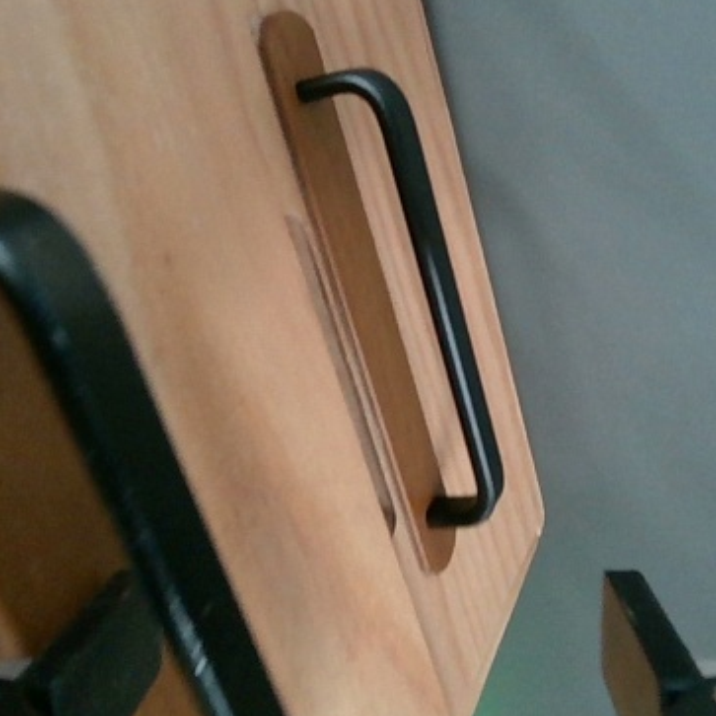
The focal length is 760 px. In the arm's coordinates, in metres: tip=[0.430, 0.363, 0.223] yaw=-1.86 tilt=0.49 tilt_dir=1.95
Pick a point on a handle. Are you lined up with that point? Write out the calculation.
Handle: at (375, 87)
Going straight down, the gripper lands at: (597, 236)
Error right in the image ~ -0.044 m
Error up in the image ~ 0.084 m
Image right, in the arm's axes = (cos(yaw), sin(yaw)) = (cos(-1.86), sin(-1.86)) = (-0.285, -0.958)
Image up, in the arm's axes = (-sin(yaw), cos(yaw)) = (0.958, -0.285)
Move = error right * image right + error up * image up = -0.044 * (-0.285, -0.958) + 0.084 * (0.958, -0.285) = (0.093, 0.018) m
Goal = tip + move = (0.430, 0.363) + (0.093, 0.018) = (0.523, 0.381) m
Distance to move = sqrt(0.093**2 + 0.018**2) = 0.095 m
Lined up (within 0.02 m)? 0.095 >= 0.02, so no
